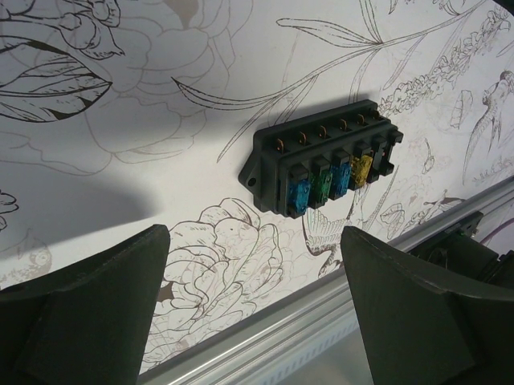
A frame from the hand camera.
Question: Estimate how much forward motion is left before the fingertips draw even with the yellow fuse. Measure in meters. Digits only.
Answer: 0.048

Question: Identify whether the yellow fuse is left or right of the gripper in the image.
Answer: right

